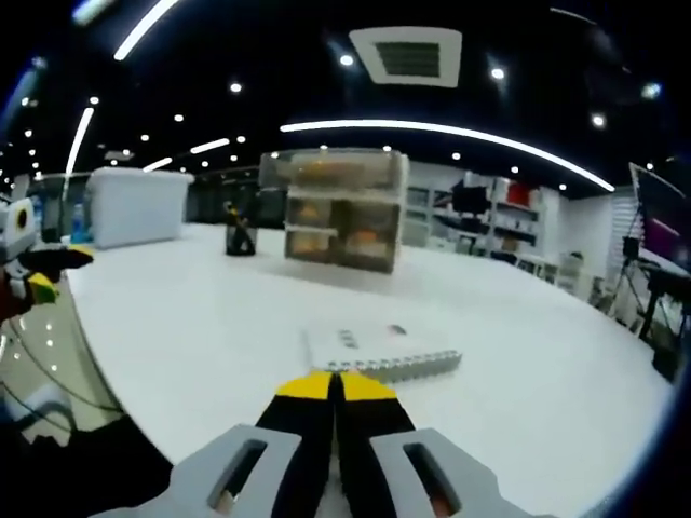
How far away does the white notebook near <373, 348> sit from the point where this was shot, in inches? 6.0in
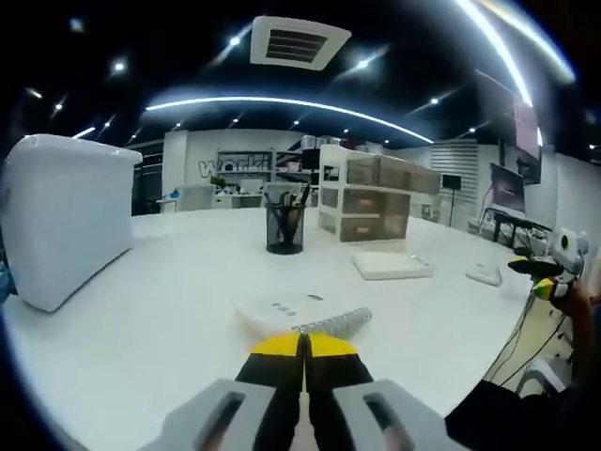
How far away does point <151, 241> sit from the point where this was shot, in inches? 17.3in
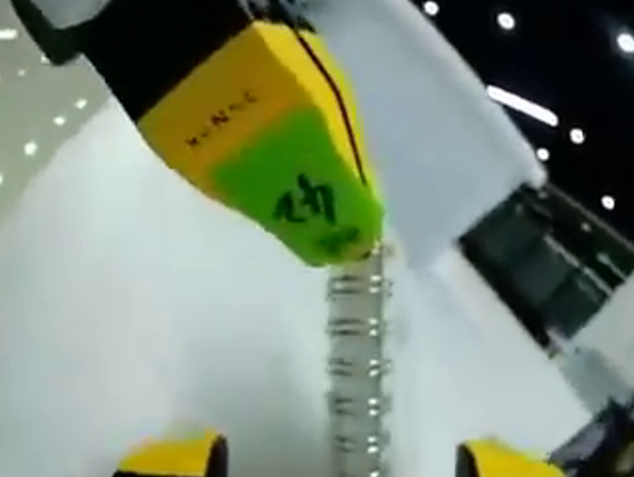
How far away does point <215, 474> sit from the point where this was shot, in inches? 3.4in
